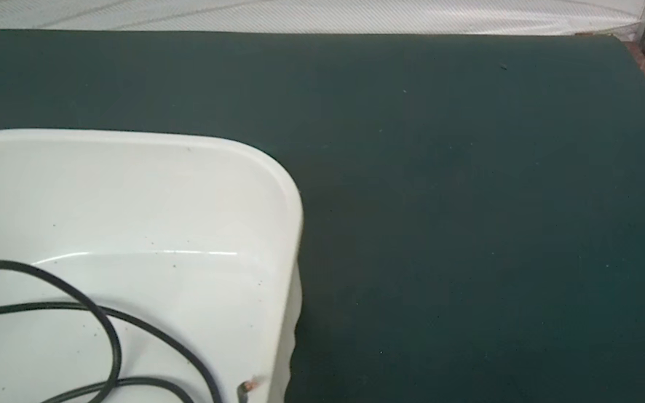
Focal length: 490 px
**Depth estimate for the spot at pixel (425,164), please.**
About 0.342 meters from the camera.

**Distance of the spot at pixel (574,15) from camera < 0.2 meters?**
No

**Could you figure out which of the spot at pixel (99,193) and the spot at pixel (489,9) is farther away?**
The spot at pixel (489,9) is further.

